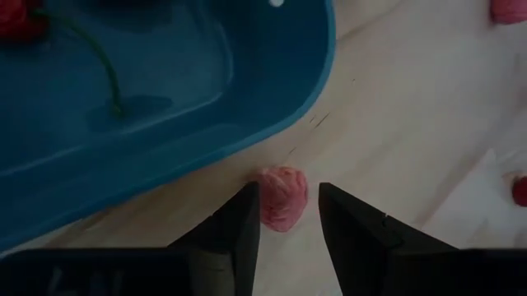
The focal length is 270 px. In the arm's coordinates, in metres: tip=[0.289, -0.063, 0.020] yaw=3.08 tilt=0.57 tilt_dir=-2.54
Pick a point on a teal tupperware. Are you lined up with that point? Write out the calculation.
Teal tupperware: pixel (165, 107)
Spot straight below the gripper: (274, 192)
Gap right in the picture ≈ -0.045 m
Gap up in the picture ≈ 0.037 m
Picture right, in the arm's axes = (cos(yaw), sin(yaw)) = (cos(3.08), sin(3.08)) = (-0.998, 0.062)
Picture up, in the arm's axes = (-sin(yaw), cos(yaw)) = (-0.062, -0.998)
Move = gap right × picture right + gap up × picture up = -0.045 × (-0.998, 0.062) + 0.037 × (-0.062, -0.998) = (0.043, -0.040) m
Target = tip + move = (0.289, -0.063) + (0.043, -0.040) = (0.332, -0.103) m
Length of the move = √(0.043² + (-0.040)²) = 0.059 m
Lined up (within 0.02 m)? 0.059 ≥ 0.02, so no
